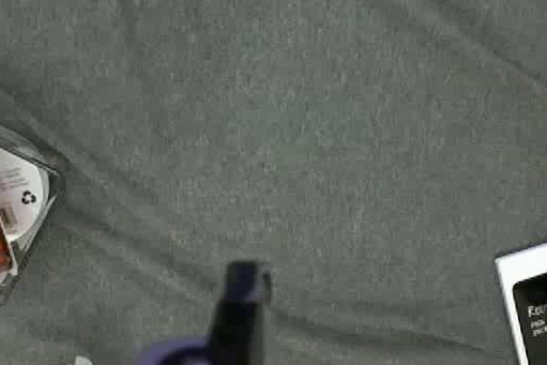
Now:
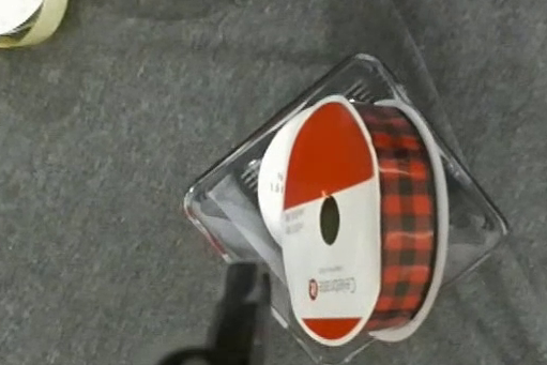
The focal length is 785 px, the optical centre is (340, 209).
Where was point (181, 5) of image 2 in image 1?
out of view
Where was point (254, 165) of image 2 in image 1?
out of view
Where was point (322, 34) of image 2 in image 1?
out of view
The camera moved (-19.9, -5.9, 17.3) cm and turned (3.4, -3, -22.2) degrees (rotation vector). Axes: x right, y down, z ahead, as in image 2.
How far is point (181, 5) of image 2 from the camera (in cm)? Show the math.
Match in image 1: out of view, so can't triangulate
Depth by eye ≈ 37.5 cm
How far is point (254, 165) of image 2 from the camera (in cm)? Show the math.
Match in image 1: out of view, so can't triangulate
Depth by eye ≈ 36.8 cm
